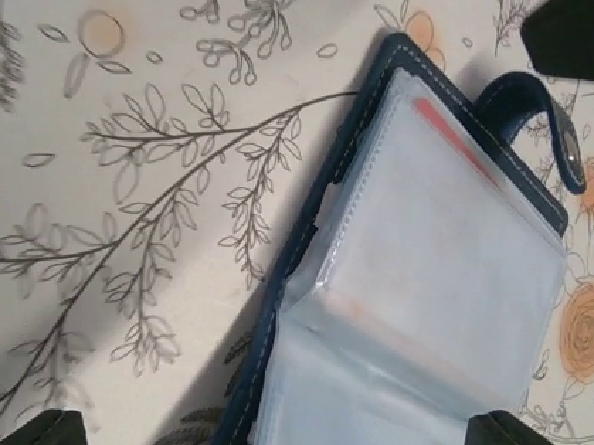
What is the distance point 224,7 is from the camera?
136 millimetres

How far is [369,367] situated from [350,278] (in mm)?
28

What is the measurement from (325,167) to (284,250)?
2.4cm

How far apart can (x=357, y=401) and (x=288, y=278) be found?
36 millimetres

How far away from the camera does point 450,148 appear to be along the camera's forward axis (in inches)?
6.64

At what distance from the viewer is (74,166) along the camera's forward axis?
0.117 metres

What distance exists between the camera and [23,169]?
0.111m

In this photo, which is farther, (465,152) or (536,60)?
(465,152)

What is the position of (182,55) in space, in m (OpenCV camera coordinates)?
(-0.025, -0.036, 0.130)

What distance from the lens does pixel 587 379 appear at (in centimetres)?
24.5

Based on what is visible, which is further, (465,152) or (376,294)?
(465,152)

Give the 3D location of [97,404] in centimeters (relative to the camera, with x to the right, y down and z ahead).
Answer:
(-4.1, 3.7, 12.2)

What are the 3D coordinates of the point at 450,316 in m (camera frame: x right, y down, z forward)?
(0.042, 0.026, 0.170)

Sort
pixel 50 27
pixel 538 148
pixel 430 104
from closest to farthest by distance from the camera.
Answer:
1. pixel 50 27
2. pixel 430 104
3. pixel 538 148

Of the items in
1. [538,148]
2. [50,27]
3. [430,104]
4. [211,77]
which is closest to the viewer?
[50,27]

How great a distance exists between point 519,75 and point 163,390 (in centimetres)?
13.8

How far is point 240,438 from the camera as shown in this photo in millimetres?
141

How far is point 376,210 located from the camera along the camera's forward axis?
0.150 meters

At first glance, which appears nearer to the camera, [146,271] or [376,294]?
[146,271]

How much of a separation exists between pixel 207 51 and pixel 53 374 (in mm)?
74

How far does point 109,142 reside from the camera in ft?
0.397

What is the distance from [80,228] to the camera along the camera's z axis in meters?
0.118

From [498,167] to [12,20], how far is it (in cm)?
13.8
